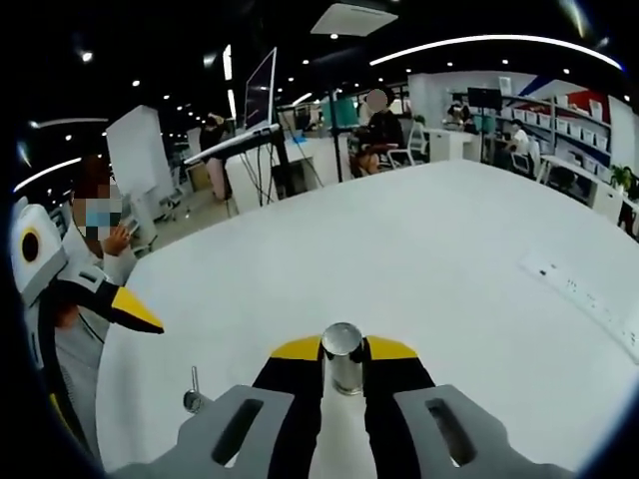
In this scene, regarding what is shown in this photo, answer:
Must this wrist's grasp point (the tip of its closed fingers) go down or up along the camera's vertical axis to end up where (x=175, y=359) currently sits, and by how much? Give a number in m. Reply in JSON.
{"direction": "down", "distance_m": 0.054}

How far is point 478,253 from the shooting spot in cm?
22.6

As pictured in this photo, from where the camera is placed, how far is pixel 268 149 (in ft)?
5.54

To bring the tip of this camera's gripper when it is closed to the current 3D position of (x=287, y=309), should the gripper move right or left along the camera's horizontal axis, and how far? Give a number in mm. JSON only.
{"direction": "left", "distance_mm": 49}

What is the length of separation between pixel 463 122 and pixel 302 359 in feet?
15.18

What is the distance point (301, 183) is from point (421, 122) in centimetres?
293.7

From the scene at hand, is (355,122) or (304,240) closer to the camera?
(304,240)

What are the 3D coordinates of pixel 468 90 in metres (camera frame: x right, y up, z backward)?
(2.298, 2.599, -2.297)

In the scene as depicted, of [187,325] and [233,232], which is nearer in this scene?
[187,325]

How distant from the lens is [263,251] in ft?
0.97

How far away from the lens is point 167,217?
302.7cm

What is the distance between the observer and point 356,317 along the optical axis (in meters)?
0.18

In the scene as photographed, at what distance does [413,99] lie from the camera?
4.21 meters

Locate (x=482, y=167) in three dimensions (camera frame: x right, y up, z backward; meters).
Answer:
(0.565, 0.289, -0.614)

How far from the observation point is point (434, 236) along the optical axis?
0.900 ft

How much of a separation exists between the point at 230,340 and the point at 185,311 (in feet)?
0.29

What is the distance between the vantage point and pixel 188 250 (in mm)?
333

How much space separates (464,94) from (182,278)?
5.69 metres

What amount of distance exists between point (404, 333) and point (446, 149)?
331.6 cm

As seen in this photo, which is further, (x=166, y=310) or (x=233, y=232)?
(x=233, y=232)

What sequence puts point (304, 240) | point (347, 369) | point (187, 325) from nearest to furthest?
1. point (347, 369)
2. point (187, 325)
3. point (304, 240)

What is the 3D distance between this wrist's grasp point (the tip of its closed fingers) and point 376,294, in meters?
0.09

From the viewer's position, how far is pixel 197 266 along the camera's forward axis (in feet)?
0.93

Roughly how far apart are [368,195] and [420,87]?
18.439ft

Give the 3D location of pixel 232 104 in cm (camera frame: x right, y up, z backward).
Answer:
(-228.0, 315.8, -362.0)

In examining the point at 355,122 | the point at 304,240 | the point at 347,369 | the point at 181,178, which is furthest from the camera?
the point at 181,178

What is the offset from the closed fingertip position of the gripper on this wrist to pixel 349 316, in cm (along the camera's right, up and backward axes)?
(1.1, -0.4, -5.7)
